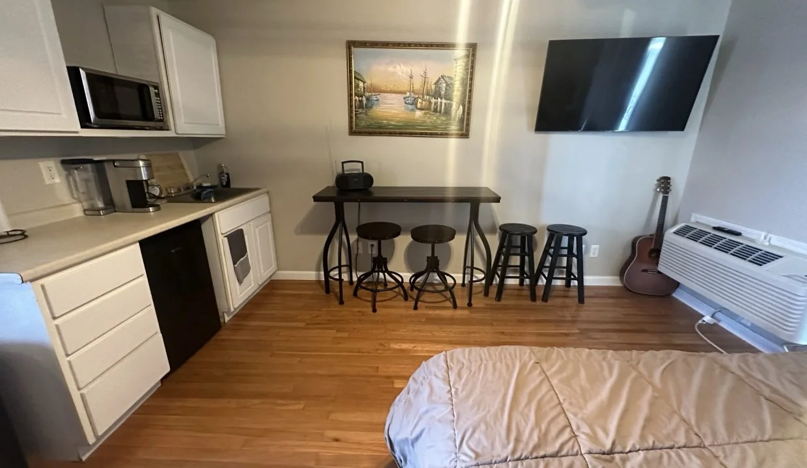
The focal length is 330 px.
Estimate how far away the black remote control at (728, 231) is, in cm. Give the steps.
Edges: (712, 226), (742, 234)
Real span across the line of sight ≈ 22.2 cm
Span in the image = √((742 - 712)² + (234 - 226)²) = 31 px
Depth = focal length · real span / span in the image = 330 · 22.2 / 31 = 236.3 cm
